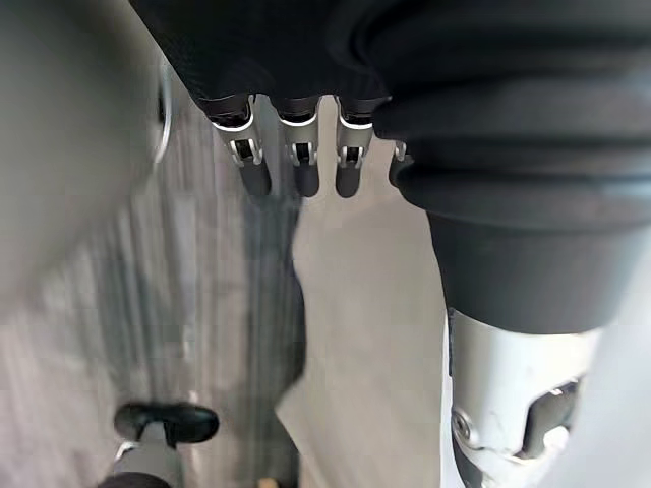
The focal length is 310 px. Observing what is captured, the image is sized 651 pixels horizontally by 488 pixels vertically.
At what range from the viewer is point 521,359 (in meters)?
0.063

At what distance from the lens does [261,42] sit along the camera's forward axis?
6.7 centimetres

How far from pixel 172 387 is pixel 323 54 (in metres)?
0.711

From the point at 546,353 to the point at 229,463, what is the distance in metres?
0.821

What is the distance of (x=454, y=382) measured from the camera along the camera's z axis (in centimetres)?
7.7

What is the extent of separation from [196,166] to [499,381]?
57.2 cm

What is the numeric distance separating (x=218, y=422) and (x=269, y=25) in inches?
30.08

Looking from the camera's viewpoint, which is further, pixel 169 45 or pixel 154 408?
pixel 154 408

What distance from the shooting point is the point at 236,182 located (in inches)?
21.94

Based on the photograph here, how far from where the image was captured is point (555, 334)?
2.36 inches

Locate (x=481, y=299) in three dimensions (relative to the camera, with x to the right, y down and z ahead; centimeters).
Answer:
(3.1, 1.0, 6.4)

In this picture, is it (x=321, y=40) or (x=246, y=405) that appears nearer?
(x=321, y=40)

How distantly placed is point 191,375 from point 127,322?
160 millimetres

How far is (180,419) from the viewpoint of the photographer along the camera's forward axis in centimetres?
63.8

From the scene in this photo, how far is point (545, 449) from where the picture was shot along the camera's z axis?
69 mm

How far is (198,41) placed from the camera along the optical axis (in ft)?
0.230

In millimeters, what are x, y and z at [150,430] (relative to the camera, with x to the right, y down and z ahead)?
(-365, 352, 612)

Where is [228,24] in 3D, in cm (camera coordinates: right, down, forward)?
(-2.2, -4.7, 6.3)

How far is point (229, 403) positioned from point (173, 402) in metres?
0.109

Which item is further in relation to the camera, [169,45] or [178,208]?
[178,208]

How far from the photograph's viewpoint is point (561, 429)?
6.8 centimetres
